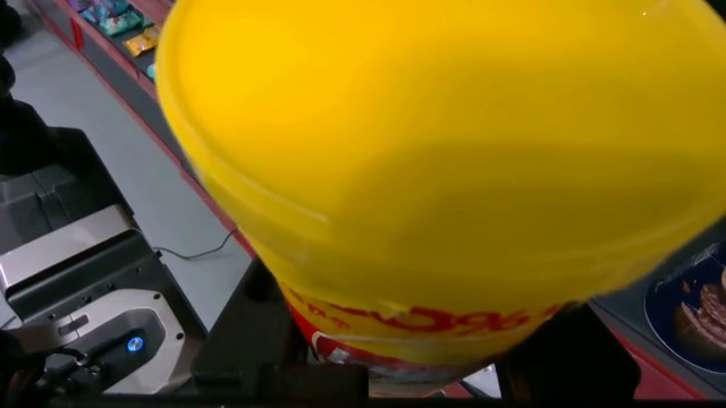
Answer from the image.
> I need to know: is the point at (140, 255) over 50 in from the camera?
Nope.
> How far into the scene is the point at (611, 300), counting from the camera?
About 26 cm from the camera.
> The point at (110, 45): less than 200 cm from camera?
Yep.
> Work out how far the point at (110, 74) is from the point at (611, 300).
220 cm
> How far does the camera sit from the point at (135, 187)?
About 152 cm.
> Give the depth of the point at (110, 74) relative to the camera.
181 cm or so.
